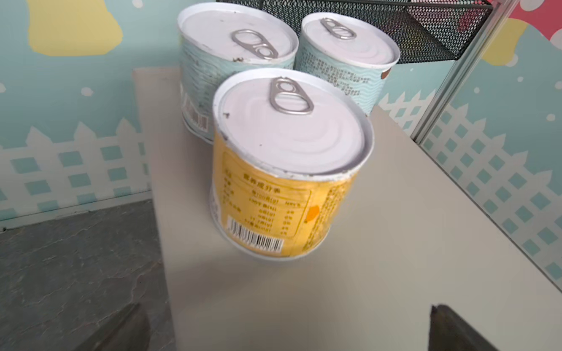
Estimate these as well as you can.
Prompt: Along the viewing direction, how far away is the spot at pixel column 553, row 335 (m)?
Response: 0.153 m

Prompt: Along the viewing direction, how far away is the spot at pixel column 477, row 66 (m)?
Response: 0.722 m

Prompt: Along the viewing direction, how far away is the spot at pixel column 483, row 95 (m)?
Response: 0.723 m

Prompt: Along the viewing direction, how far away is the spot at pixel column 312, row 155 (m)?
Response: 0.117 m

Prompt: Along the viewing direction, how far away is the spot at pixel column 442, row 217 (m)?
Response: 0.193 m

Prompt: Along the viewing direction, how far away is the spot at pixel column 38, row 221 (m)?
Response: 0.519 m

